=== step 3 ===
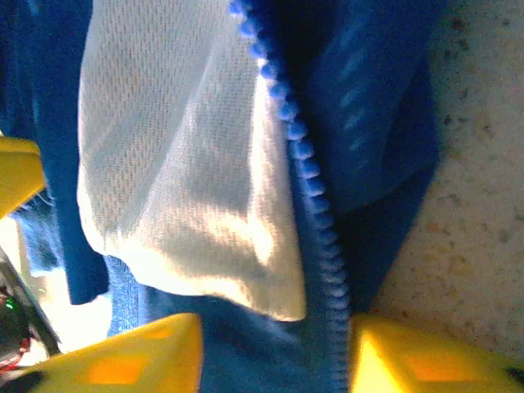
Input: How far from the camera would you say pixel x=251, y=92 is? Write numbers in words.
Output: eight centimetres
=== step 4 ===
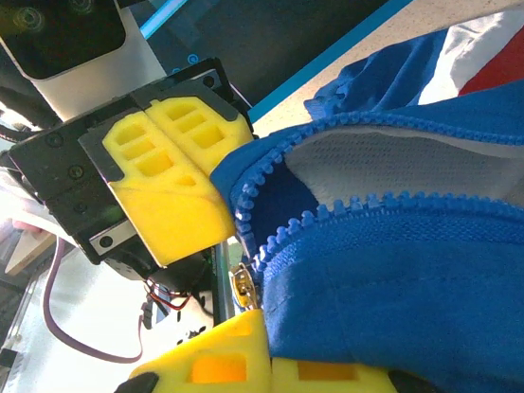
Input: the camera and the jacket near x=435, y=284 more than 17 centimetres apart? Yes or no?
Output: no
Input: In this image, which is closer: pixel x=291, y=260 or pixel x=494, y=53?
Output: pixel x=291, y=260
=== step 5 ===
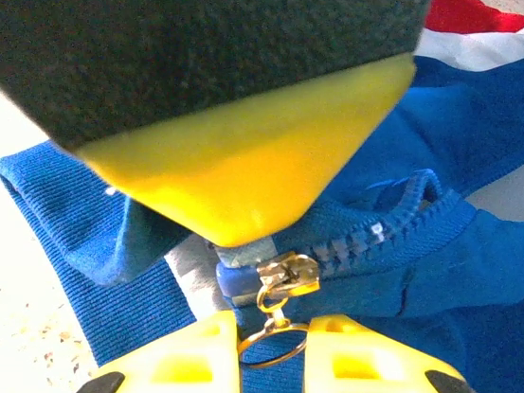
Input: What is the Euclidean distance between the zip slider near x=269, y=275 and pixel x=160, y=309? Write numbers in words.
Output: eleven centimetres
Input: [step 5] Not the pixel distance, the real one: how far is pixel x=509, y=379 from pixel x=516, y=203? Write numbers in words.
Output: twelve centimetres
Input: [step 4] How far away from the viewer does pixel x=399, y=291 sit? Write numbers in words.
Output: seven centimetres
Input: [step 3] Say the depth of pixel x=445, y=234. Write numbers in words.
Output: eight centimetres
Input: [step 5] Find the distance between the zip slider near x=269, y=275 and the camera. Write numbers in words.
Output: seven centimetres
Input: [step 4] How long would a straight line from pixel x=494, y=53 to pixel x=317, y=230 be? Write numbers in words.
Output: thirty-five centimetres
